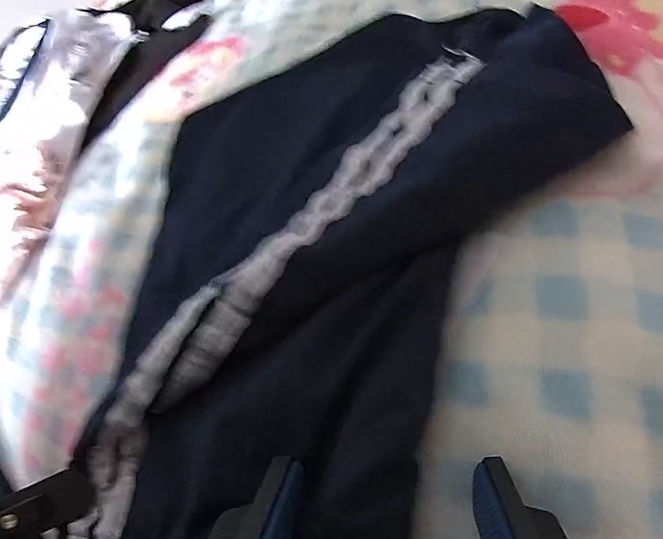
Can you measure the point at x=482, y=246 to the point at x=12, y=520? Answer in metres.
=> 0.197 metres
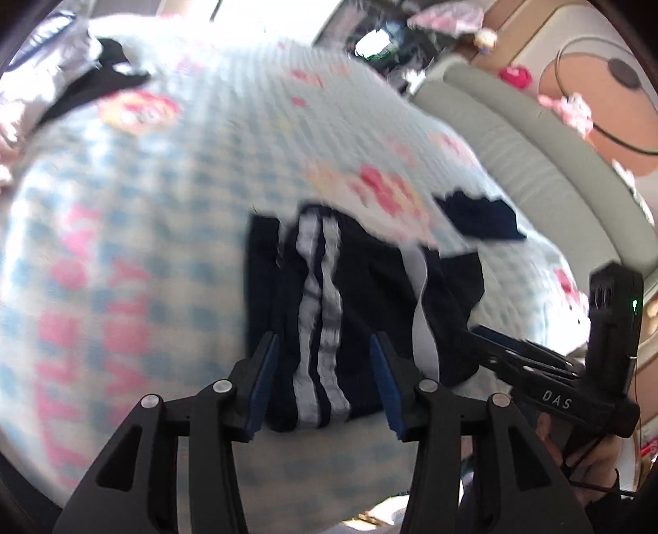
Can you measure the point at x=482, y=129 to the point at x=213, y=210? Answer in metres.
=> 1.153 metres
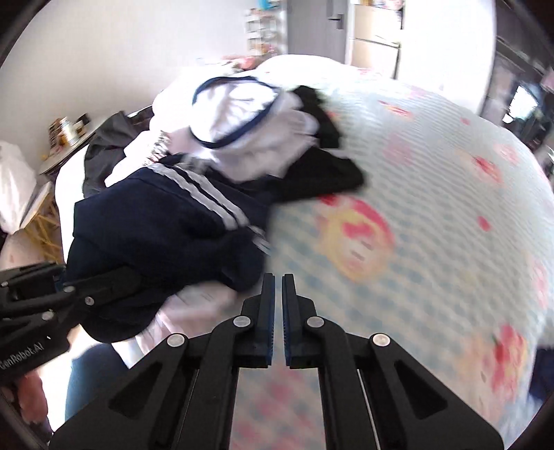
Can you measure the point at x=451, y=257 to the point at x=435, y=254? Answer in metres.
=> 0.034 metres
